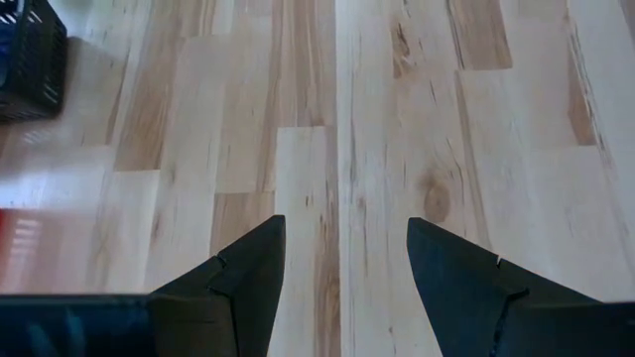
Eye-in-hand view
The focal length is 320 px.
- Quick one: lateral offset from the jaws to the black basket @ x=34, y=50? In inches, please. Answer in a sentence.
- Compared with the fingertips, the black basket @ x=34, y=50 sits off to the side by 8.9 inches left.
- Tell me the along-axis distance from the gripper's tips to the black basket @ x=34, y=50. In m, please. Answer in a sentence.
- Counting only the direction the gripper points, the black basket @ x=34, y=50 is ahead of the jaw tips by 0.161 meters.
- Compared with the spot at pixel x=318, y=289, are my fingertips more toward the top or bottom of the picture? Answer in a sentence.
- The fingertips are nearer the top of the picture than the spot at pixel x=318, y=289.
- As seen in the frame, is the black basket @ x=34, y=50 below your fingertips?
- No.
